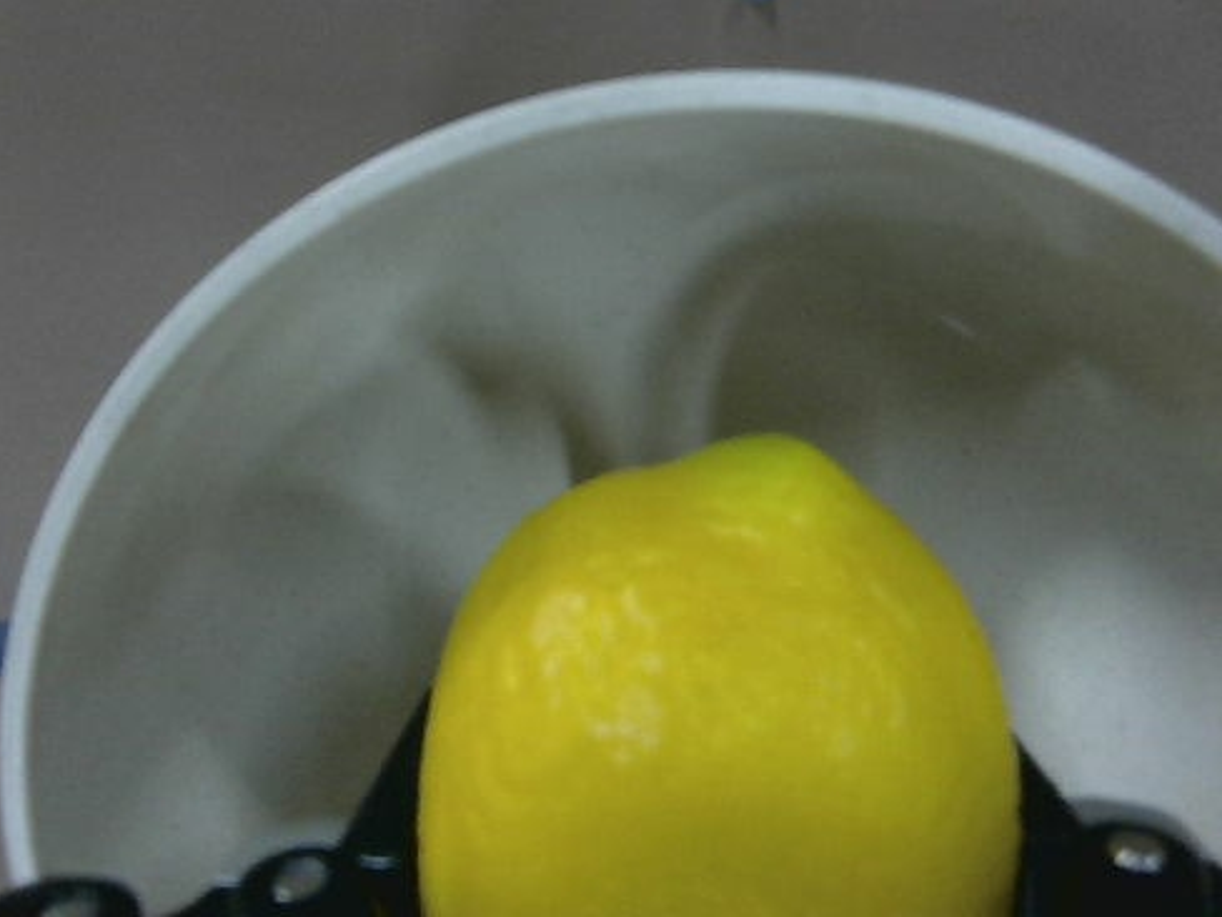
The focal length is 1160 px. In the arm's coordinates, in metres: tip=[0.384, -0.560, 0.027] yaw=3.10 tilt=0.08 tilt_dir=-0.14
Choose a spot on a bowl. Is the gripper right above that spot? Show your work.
Bowl: pixel (1120, 422)
Spot straight below the gripper: (694, 651)
Gap right in the image ≈ 0.065 m
Gap up in the image ≈ 0.039 m
Image right, in the arm's axes = (cos(yaw), sin(yaw)) = (cos(3.10), sin(3.10)) = (-0.999, 0.042)
Image up, in the arm's axes = (-sin(yaw), cos(yaw)) = (-0.042, -0.999)
Move = gap right × image right + gap up × image up = 0.065 × (-0.999, 0.042) + 0.039 × (-0.042, -0.999) = (-0.067, -0.036) m
Goal = tip + move = (0.384, -0.560) + (-0.067, -0.036) = (0.317, -0.596) m
Distance to move = √((-0.067)² + (-0.036)²) = 0.076 m
Lined up (within 0.02 m)? 0.076 ≥ 0.02, so no
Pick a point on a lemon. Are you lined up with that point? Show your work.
Lemon: pixel (719, 690)
Spot straight below the gripper: (694, 651)
Gap right in the image ≈ 0.004 m
Gap up in the image ≈ 0.023 m (measured in the arm's xy plane; from this camera angle, the point appears below the landing spot)
Image right, in the arm's axes = (cos(yaw), sin(yaw)) = (cos(3.10), sin(3.10)) = (-0.999, 0.042)
Image up, in the arm's axes = (-sin(yaw), cos(yaw)) = (-0.042, -0.999)
Move = gap right × image right + gap up × image up = 0.004 × (-0.999, 0.042) + 0.023 × (-0.042, -0.999) = (-0.005, -0.023) m
Goal = tip + move = (0.384, -0.560) + (-0.005, -0.023) = (0.379, -0.583) m
Distance to move = √((-0.005)² + (-0.023)²) = 0.024 m
Lined up (within 0.02 m)? 0.024 ≥ 0.02, so no
